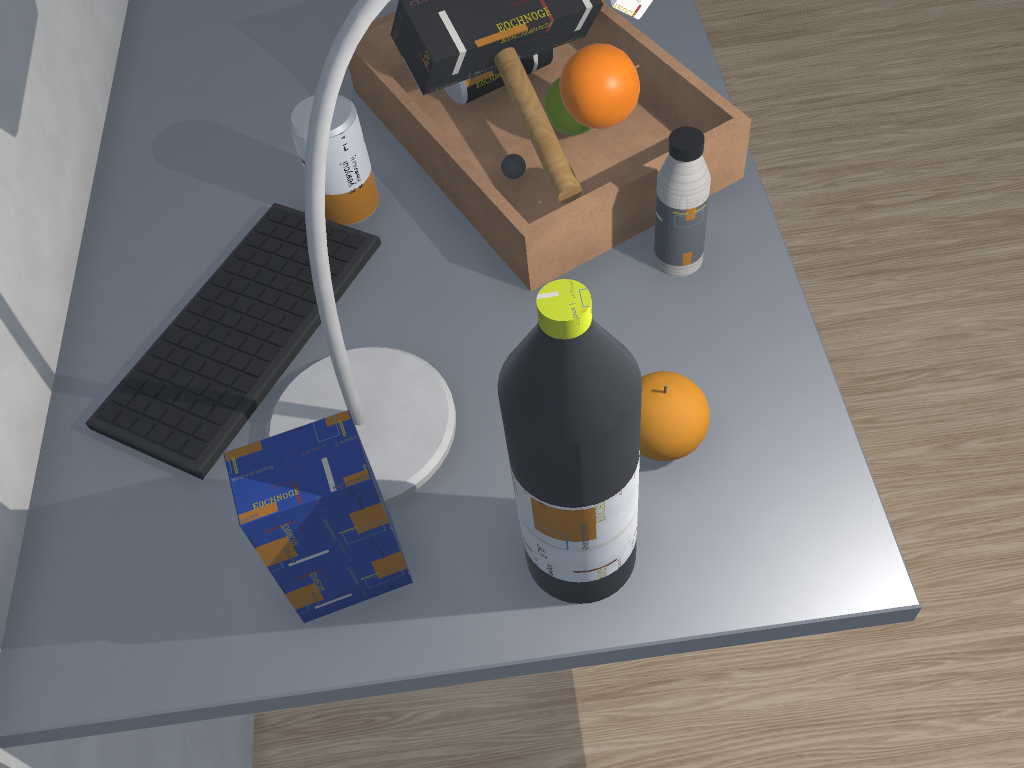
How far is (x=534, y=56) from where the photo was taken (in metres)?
1.106

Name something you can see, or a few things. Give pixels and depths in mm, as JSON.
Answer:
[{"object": "keyboard", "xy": [229, 344], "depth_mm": 932}, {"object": "box", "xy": [317, 516], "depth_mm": 672}]

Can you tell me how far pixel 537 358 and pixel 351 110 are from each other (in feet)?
1.591

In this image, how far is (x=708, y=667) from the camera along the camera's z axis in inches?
55.12

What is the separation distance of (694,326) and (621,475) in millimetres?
320

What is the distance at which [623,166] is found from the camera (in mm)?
1045

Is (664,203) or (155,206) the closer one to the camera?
(664,203)

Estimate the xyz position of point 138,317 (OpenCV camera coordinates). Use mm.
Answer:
(-368, -66, 984)

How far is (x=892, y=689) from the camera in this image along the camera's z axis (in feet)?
4.465

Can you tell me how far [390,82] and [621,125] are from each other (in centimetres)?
25.1

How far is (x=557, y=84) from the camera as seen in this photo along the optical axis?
1.039m

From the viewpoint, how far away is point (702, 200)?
0.881 m

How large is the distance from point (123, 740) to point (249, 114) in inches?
27.10

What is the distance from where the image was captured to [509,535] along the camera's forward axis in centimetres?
81.1

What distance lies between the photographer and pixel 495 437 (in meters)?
0.867

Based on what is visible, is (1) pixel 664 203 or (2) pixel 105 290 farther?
(2) pixel 105 290

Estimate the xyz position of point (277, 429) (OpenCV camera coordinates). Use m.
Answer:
(-0.204, 0.040, 0.870)

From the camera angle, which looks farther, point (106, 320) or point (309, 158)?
point (106, 320)
